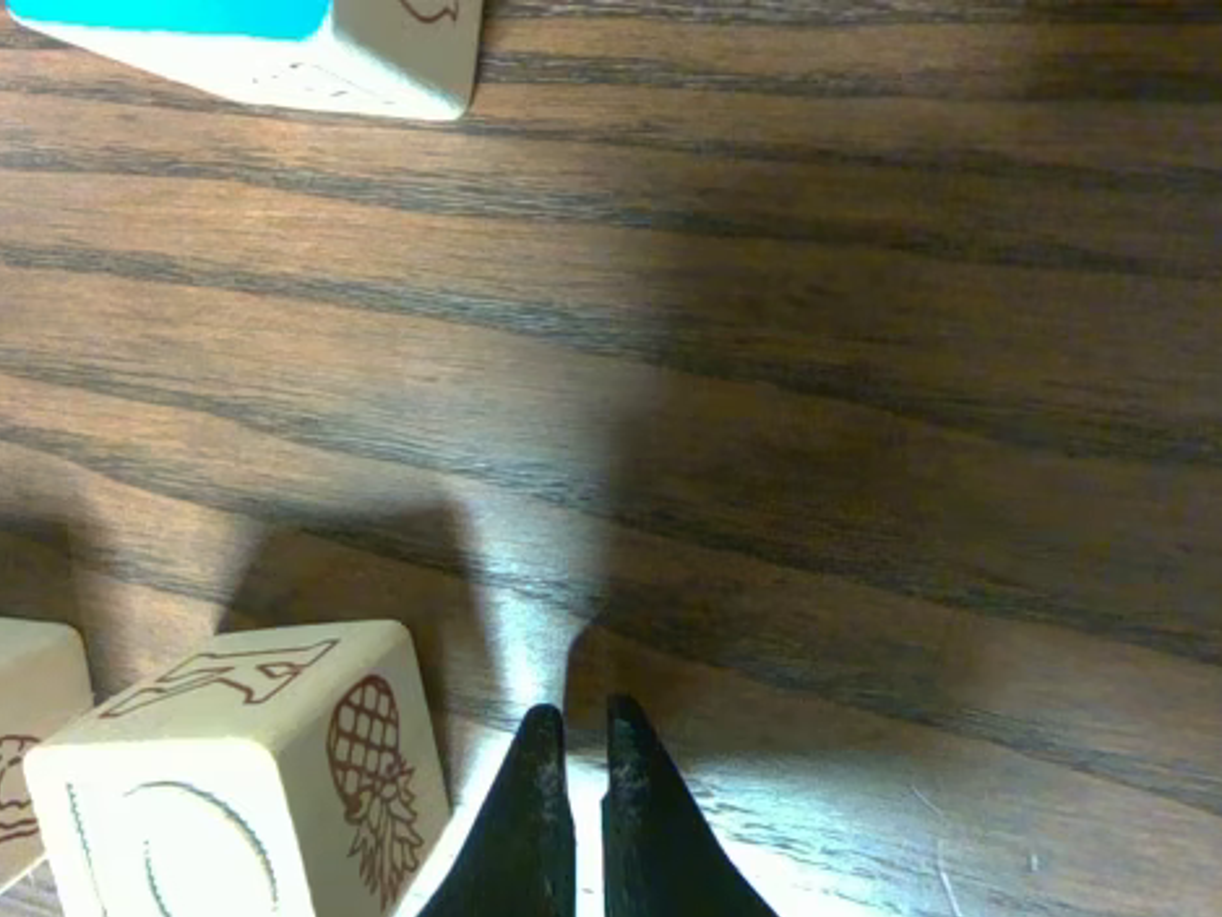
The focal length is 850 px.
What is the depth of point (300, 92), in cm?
8.4
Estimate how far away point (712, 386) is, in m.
0.090
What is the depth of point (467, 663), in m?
0.103
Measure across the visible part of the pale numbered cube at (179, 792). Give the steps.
Real span ≈ 4.2 cm
Endpoints: (36, 803), (439, 774)
Span in pixels = sqrt((439 - 36)^2 + (803 - 774)^2) = 404 px
